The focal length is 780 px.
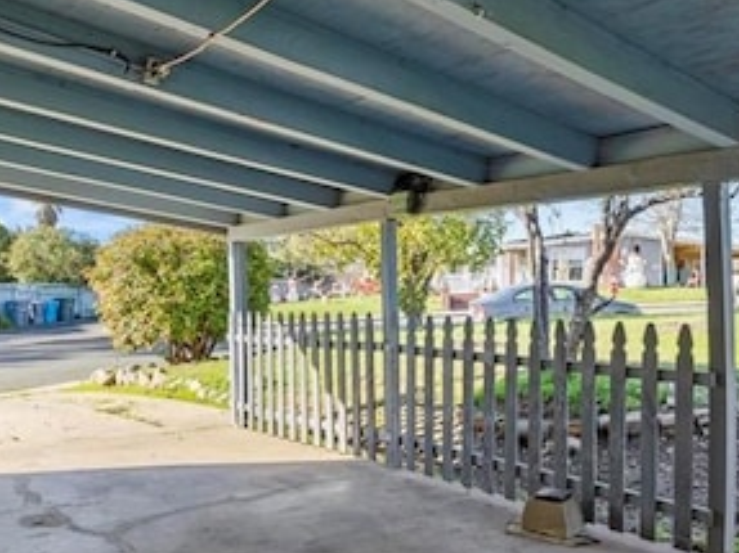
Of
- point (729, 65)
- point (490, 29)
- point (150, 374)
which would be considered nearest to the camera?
point (490, 29)

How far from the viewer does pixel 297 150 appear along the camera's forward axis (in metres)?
5.41

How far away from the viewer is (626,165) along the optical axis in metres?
4.46

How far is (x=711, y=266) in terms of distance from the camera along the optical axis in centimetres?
398

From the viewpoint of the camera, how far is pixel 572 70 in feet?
9.96

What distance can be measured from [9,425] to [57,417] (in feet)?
1.83

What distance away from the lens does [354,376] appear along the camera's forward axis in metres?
6.50

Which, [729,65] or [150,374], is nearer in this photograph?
[729,65]

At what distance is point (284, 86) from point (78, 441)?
472cm

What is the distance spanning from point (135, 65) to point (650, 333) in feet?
9.55

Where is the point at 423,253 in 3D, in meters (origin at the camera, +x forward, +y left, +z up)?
(10.97, -0.78, 0.32)

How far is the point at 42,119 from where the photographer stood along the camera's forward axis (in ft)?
16.2

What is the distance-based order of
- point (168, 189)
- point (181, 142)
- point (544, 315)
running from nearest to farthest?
1. point (181, 142)
2. point (168, 189)
3. point (544, 315)

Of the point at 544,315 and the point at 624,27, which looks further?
the point at 544,315

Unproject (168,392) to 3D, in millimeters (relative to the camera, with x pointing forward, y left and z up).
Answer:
(10963, 2785, -1622)

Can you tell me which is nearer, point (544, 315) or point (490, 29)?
point (490, 29)

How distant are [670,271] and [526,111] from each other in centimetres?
1242

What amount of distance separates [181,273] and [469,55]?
9597 millimetres

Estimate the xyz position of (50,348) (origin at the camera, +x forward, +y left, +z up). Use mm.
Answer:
(21172, 8501, -1940)

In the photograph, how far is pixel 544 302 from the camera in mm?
8360

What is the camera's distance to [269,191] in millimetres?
6342

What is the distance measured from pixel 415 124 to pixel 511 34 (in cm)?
193

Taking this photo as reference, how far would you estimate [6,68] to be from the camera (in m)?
4.10
